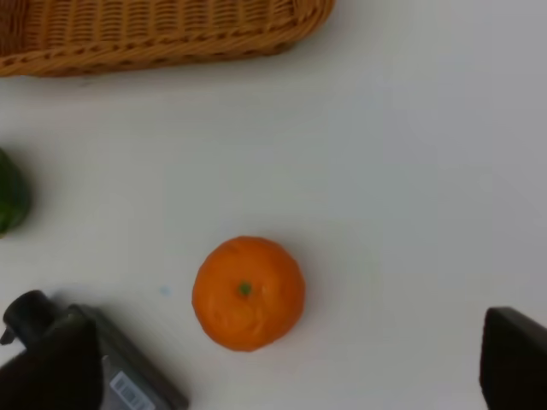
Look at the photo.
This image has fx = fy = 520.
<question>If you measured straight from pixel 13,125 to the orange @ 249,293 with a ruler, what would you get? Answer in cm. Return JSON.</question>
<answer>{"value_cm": 27.0}</answer>
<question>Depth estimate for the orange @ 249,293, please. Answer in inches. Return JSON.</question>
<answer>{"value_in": 12.7}</answer>
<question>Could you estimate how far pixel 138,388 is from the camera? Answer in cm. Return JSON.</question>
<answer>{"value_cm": 32.3}</answer>
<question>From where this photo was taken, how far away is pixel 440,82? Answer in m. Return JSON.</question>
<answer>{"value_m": 0.407}</answer>
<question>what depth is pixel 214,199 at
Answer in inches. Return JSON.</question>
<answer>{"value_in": 15.8}</answer>
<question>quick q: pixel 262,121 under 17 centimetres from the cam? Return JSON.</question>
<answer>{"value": false}</answer>
